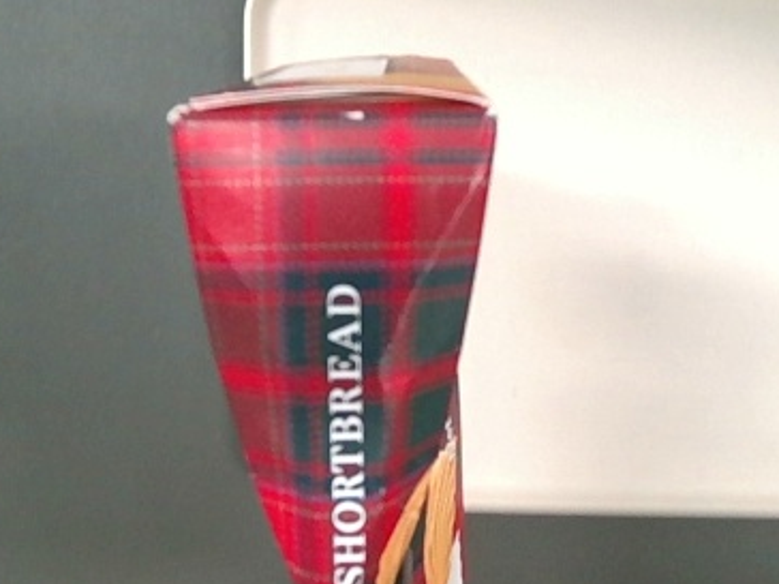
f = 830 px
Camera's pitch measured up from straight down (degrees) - 13 degrees
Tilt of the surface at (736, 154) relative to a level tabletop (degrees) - 0 degrees
